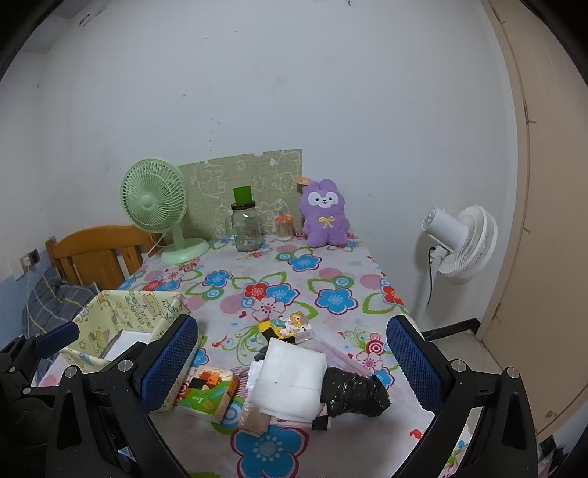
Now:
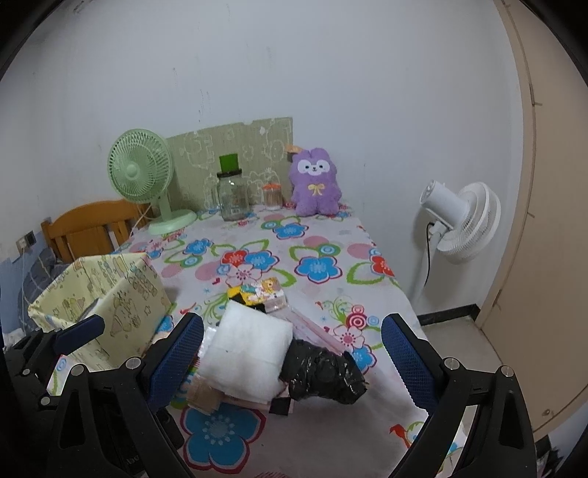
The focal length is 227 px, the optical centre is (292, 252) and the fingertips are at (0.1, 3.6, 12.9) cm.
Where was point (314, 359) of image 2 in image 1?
[349, 383]
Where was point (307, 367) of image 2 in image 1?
[343, 389]
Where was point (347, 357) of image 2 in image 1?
[375, 379]
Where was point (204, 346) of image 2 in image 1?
[251, 379]
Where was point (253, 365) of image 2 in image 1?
[299, 392]
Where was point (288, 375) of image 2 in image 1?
[326, 397]
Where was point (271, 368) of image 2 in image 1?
[313, 393]
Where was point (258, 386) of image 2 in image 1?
[303, 409]
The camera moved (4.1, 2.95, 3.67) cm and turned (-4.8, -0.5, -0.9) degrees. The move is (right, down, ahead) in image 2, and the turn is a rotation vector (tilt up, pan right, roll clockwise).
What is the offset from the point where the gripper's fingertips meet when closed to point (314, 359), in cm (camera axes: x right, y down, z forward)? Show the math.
Same point in image 1: (349, 383)
Lens distortion: too large to triangulate
Estimated depth ~ 18.2 cm
Right of the camera ~ 2.0 cm
Down from the camera ~ 9.3 cm
From the fingertips = (right, down, depth) - fingertips = (2.0, 9.3, 18.2) - (0.1, 3.6, 12.9) = (1.9, 5.7, 5.3) cm
Is that point where the fingertips would close? no
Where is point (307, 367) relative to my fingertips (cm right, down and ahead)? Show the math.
Same point in image 1: (343, 389)
Lens distortion: too large to triangulate
Estimated depth ~ 18.0 cm
Right of the camera ~ 1.3 cm
Down from the camera ~ 10.0 cm
From the fingertips = (right, down, depth) - fingertips = (1.3, 10.0, 18.0) - (0.1, 3.6, 12.9) = (1.2, 6.4, 5.1) cm
Is that point where the fingertips would close? no
